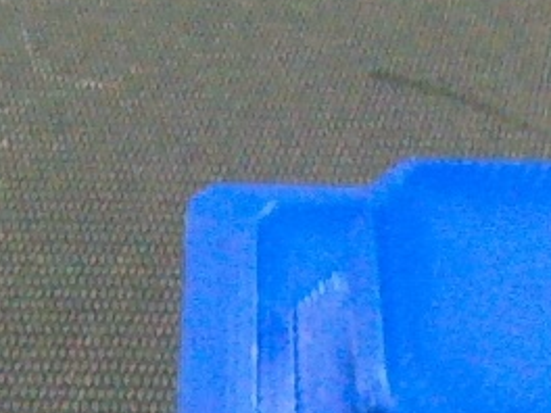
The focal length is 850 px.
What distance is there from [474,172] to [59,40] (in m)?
0.146

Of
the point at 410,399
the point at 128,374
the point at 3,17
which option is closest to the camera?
the point at 410,399

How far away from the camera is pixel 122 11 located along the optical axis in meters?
0.200

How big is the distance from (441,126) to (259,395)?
0.122m

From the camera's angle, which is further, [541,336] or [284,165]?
[284,165]

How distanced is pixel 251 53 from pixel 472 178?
132 millimetres

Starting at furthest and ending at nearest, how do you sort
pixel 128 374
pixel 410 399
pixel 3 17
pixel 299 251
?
pixel 3 17 → pixel 128 374 → pixel 299 251 → pixel 410 399

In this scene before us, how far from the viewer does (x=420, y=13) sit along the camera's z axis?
205mm

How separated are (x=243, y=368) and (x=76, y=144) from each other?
112 millimetres

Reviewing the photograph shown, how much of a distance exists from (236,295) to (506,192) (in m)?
0.024

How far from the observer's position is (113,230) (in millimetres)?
158

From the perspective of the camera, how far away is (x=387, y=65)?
19.1cm

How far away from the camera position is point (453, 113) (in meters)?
0.183

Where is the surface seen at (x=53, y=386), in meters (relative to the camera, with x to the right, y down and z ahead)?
(-0.036, 0.029, 0.134)

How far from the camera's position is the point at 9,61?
18.8 cm

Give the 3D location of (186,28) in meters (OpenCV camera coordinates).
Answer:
(-0.020, -0.040, 0.197)

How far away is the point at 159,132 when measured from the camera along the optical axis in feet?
0.576

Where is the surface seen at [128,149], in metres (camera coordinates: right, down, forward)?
(-0.030, -0.011, 0.172)

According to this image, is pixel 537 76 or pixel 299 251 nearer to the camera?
pixel 299 251

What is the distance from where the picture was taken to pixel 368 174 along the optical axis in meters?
0.171

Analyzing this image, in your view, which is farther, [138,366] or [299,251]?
[138,366]

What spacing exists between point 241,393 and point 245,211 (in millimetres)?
19

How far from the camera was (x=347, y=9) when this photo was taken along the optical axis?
0.669 ft
